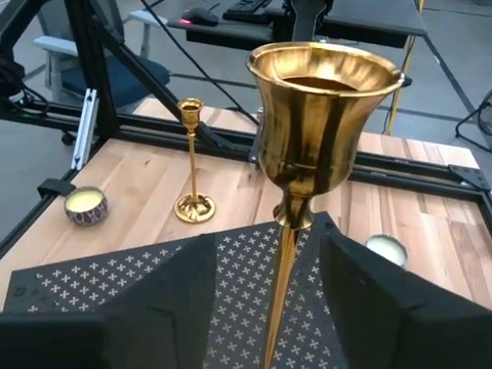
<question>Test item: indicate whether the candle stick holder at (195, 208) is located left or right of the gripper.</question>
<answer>Left.</answer>
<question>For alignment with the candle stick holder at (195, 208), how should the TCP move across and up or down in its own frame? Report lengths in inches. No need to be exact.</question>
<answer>Left 3 in, down 7 in.</answer>
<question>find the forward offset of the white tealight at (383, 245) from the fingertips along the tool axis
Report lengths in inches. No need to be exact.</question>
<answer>Approx. 13 in.</answer>
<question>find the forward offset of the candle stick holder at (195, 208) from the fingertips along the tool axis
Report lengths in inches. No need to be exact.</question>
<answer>Approx. 16 in.</answer>
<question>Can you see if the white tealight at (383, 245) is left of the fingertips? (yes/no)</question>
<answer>No.</answer>
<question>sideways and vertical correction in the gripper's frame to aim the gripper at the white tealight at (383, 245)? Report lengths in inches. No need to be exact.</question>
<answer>Right 8 in, down 7 in.</answer>
